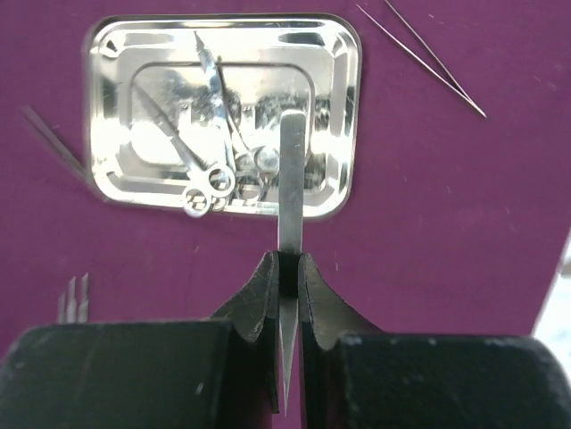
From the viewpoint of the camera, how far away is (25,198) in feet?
1.224

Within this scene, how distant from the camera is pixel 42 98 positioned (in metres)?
0.356

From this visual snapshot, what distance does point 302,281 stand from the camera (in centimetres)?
10.8

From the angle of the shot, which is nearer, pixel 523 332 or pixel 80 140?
pixel 523 332

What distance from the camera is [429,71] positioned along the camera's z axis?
284 mm

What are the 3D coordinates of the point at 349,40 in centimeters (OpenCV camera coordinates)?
(4.7, -14.9, 29.0)

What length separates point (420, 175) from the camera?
0.967ft

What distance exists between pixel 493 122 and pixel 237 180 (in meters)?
0.220

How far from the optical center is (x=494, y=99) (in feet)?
0.911

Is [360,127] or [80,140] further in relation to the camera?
[80,140]

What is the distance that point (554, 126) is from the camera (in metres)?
0.272

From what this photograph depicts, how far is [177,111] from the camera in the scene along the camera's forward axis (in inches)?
12.94

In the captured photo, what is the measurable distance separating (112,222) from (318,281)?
0.314m

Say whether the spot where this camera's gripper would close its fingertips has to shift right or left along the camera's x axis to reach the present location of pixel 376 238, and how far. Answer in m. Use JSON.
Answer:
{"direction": "right", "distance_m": 0.074}

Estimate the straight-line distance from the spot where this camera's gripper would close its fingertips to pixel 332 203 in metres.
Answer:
0.166

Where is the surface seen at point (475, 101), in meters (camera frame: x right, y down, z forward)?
(0.147, -0.096, 0.281)

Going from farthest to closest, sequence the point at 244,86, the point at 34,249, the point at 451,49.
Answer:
1. the point at 34,249
2. the point at 244,86
3. the point at 451,49

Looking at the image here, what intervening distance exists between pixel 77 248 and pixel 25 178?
0.095 meters

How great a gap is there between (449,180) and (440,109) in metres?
0.059

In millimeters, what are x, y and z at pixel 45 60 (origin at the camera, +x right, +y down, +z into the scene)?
(-250, -161, 350)

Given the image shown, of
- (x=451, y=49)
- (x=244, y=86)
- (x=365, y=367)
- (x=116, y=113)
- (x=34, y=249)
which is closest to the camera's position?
(x=365, y=367)

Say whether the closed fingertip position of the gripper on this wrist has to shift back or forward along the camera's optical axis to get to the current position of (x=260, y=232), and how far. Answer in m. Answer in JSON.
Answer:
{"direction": "forward", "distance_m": 0.176}

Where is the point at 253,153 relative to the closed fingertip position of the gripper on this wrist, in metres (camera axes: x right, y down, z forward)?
(-0.034, -0.078, 0.167)

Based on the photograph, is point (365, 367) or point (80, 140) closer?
point (365, 367)

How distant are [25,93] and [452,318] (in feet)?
1.548

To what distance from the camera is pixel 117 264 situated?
360 millimetres

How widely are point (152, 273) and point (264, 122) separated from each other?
186 millimetres
